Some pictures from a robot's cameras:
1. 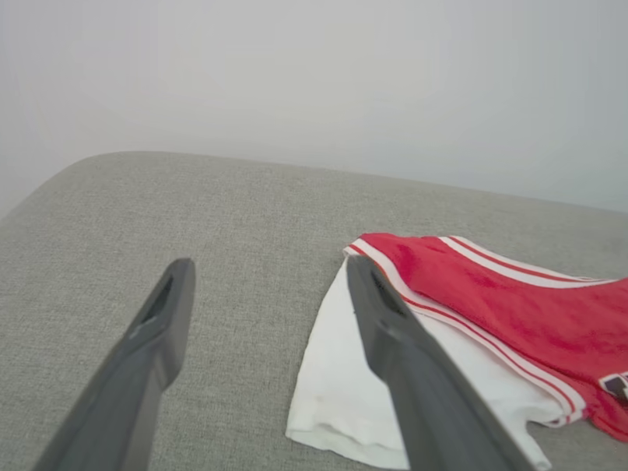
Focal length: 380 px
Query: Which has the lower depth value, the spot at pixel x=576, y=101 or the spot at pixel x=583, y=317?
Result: the spot at pixel x=583, y=317
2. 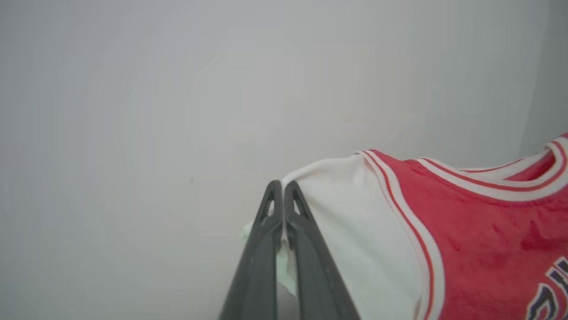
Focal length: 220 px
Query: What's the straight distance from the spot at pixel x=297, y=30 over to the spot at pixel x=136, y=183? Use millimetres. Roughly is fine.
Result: around 370 millimetres
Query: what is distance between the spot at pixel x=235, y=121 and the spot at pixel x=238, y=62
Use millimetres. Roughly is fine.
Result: around 96 millimetres
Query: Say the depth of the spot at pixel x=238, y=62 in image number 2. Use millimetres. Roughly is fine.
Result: around 359 millimetres
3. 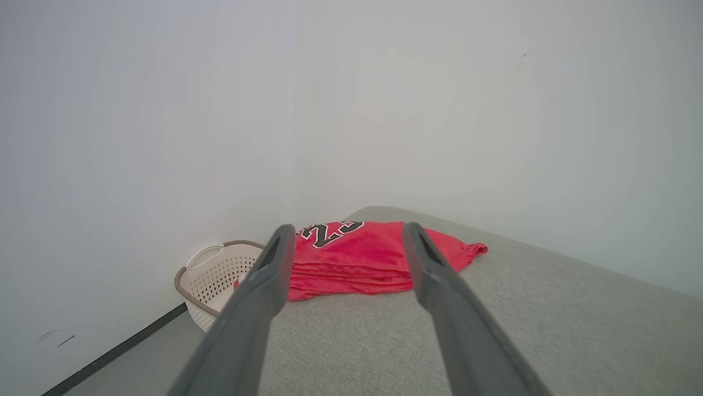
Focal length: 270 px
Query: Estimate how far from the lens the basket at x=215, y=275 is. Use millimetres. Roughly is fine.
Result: around 741 millimetres
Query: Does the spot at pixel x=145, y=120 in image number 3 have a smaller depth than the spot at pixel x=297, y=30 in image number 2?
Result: no
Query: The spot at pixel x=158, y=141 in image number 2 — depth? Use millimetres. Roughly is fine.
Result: around 349 millimetres
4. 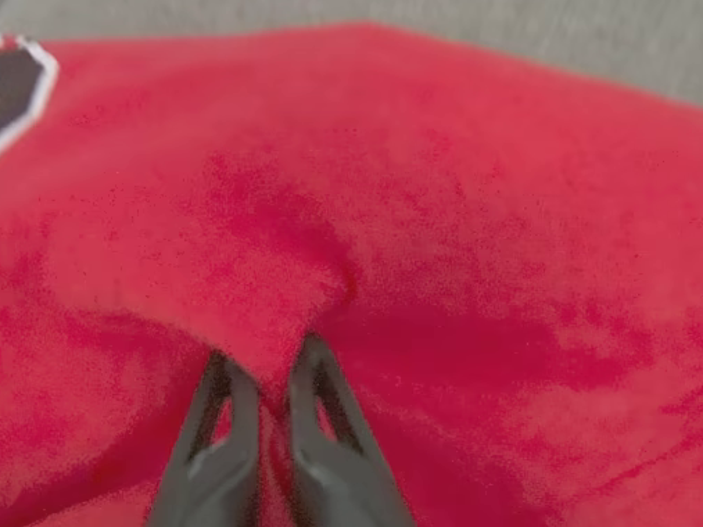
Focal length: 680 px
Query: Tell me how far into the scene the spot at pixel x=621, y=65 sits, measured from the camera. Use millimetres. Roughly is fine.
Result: around 192 millimetres
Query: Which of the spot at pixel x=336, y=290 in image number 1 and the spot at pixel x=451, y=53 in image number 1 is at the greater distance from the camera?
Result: the spot at pixel x=451, y=53 in image number 1
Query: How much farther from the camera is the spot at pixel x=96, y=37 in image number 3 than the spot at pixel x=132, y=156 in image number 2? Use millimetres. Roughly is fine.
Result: 80 millimetres
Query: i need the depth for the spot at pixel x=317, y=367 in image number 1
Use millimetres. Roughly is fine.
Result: around 227 millimetres
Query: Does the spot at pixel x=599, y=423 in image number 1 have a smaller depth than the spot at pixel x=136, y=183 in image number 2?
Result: yes
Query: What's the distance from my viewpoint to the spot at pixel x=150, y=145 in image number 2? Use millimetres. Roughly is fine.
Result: around 348 millimetres
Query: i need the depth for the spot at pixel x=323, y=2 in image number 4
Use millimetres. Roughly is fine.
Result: around 198 millimetres
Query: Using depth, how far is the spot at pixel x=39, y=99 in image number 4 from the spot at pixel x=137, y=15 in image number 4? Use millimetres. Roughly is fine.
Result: around 65 millimetres
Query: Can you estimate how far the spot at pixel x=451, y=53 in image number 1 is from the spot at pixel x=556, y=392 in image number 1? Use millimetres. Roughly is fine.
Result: around 443 millimetres
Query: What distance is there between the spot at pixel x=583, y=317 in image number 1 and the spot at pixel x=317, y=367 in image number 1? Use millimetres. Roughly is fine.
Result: around 165 millimetres
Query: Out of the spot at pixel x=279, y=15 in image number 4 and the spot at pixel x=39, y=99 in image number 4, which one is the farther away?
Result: the spot at pixel x=279, y=15 in image number 4
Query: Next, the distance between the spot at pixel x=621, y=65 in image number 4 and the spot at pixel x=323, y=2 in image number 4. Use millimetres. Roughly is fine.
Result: around 84 millimetres
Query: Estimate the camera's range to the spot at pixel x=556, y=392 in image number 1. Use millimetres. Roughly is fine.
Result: around 225 millimetres
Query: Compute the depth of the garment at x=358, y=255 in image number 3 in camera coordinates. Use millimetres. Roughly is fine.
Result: around 382 millimetres
